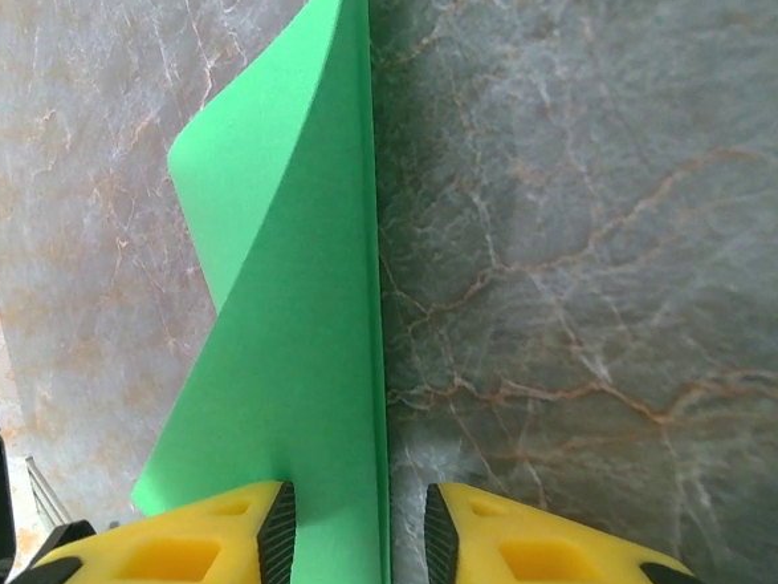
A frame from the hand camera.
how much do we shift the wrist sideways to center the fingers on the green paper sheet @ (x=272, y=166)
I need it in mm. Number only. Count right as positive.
-17
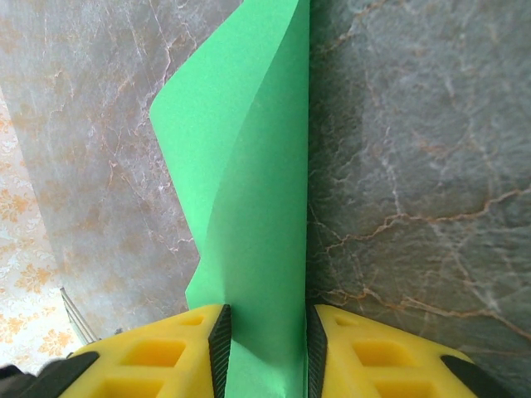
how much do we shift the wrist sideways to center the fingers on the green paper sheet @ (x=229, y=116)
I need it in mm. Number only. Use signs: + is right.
-11
